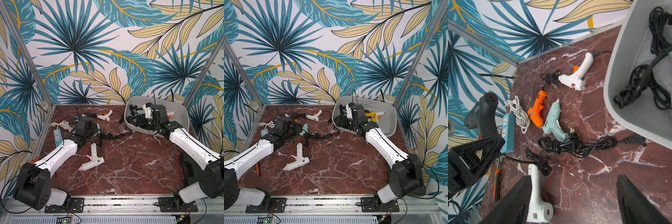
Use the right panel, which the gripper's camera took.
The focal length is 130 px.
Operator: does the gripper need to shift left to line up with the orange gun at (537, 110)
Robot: yes
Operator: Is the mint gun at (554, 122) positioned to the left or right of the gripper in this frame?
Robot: left
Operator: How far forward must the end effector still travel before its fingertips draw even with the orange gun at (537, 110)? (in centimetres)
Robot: 35.7 centimetres
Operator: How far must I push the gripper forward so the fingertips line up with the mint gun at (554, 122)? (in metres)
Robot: 0.274 metres
